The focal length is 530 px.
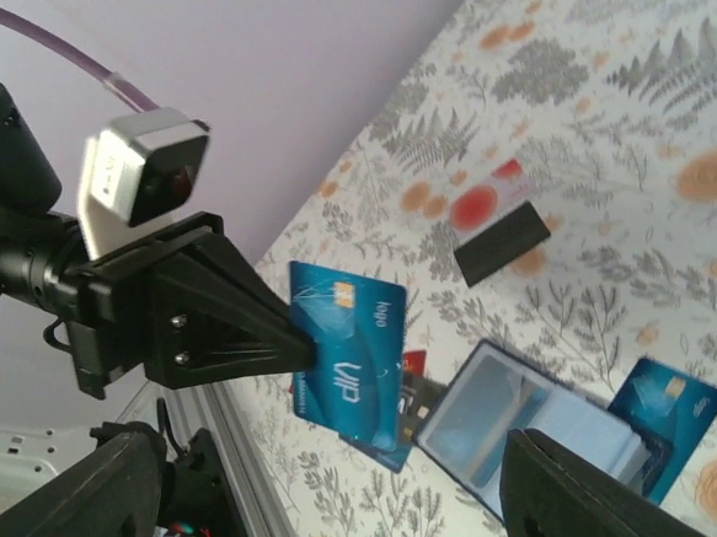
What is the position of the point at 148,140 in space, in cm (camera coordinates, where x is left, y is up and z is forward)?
(8.6, 5.2, 21.0)

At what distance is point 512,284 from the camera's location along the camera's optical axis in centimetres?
46.3

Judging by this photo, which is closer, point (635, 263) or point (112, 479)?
point (112, 479)

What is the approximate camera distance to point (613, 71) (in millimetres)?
510

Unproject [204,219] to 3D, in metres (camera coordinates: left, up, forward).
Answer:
(0.085, 0.027, 0.286)

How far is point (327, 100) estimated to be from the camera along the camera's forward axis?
775 mm

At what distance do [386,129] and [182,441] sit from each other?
1.633 feet

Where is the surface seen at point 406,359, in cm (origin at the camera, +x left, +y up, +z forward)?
(-4.5, -8.6, 50.5)

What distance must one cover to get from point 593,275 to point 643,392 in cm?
9.9

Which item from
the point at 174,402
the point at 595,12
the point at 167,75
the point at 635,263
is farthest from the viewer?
the point at 174,402

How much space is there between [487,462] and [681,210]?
0.756 feet

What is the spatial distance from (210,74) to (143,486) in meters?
0.69

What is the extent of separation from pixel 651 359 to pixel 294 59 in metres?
0.58

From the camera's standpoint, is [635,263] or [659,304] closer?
[659,304]

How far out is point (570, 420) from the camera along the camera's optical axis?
359mm

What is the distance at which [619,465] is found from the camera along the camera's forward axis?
12.82 inches

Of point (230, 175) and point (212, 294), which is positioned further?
point (230, 175)

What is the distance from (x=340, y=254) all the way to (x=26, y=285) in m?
0.42

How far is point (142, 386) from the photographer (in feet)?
2.68

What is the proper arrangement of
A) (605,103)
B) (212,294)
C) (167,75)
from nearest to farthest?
(212,294), (605,103), (167,75)

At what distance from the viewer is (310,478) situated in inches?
19.63

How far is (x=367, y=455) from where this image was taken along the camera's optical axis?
470 mm

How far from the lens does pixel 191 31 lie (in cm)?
65.4
